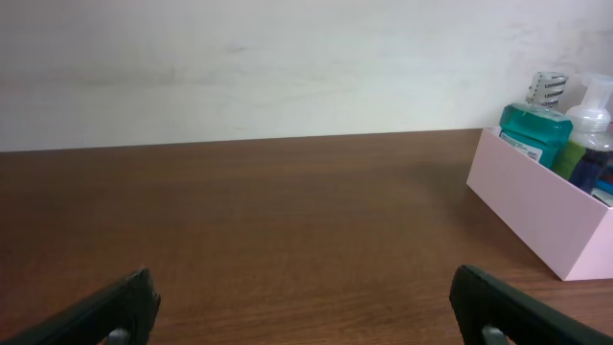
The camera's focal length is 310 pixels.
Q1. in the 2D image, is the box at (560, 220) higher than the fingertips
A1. Yes.

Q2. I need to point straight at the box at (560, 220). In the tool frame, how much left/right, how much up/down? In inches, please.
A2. Go 10.2 inches to the right and 4.3 inches down.

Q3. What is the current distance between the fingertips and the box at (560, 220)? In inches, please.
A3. Around 13.3 inches, I'd say.

